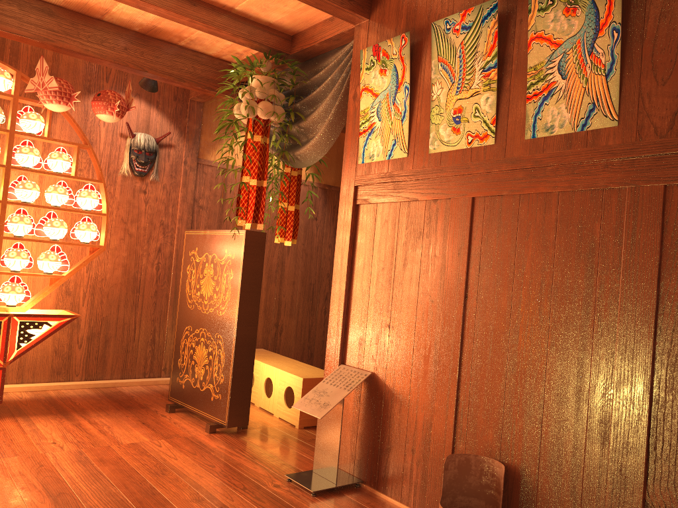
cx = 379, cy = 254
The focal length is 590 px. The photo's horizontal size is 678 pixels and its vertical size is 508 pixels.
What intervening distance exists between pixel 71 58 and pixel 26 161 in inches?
45.1

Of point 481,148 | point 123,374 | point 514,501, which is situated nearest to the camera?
point 514,501

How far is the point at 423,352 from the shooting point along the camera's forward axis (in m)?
2.65

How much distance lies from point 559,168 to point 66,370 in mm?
3978

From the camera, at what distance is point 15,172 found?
4192 millimetres

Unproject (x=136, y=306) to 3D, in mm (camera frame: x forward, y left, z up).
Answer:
(4763, 1980, -428)

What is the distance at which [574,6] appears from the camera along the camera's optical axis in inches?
84.2

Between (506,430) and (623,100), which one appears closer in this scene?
(623,100)

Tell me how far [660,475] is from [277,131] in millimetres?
2983

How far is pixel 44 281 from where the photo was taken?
4.33 metres

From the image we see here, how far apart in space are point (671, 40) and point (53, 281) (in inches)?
148

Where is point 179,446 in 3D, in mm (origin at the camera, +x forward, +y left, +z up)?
(3257, 1114, -1070)

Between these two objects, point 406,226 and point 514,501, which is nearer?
point 514,501

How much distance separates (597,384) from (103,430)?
9.26ft

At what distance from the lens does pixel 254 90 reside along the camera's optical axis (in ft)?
12.0

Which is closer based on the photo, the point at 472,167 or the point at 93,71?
the point at 472,167

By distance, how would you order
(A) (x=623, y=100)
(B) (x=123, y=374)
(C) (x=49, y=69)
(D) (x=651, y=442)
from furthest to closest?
(B) (x=123, y=374) > (C) (x=49, y=69) > (A) (x=623, y=100) > (D) (x=651, y=442)

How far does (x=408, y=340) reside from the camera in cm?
273

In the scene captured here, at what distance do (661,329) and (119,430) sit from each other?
301cm

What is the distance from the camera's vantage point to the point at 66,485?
102 inches

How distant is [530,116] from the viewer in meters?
2.28

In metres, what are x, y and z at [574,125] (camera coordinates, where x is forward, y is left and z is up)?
(2.13, -0.71, 0.47)

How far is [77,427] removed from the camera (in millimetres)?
3435
